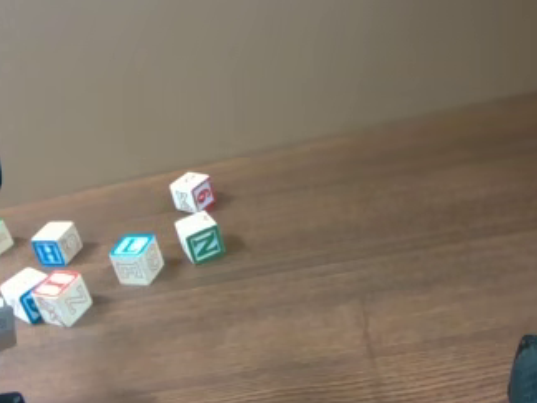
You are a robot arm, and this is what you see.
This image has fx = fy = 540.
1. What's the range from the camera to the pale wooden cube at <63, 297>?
0.411 m
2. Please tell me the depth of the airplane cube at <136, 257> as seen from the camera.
0.435 m
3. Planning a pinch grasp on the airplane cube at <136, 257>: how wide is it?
0.039 m
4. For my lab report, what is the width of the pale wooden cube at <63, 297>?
0.038 m
